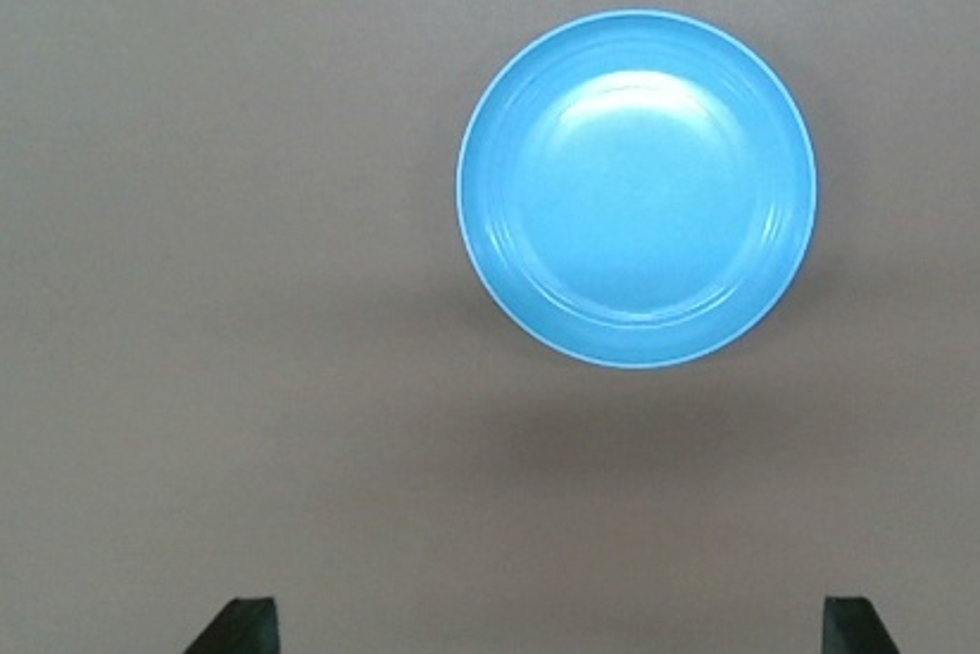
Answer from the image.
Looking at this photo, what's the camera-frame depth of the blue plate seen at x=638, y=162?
About 52.3 centimetres
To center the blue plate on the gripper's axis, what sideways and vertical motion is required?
Right: 2.5 centimetres, then up: 9.1 centimetres
